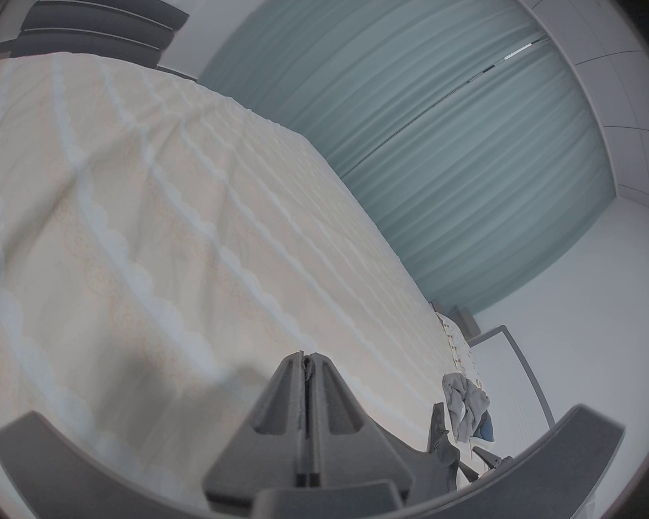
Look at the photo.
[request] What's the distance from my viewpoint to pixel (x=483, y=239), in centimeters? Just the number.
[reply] 132.9
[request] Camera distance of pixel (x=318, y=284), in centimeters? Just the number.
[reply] 26.3
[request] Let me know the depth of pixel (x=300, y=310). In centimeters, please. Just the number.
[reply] 20.5
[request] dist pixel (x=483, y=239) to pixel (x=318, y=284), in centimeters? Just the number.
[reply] 166.4
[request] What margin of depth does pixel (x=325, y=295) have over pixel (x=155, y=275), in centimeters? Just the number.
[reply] 16.0
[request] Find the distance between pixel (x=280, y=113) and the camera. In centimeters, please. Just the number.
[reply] 127.2
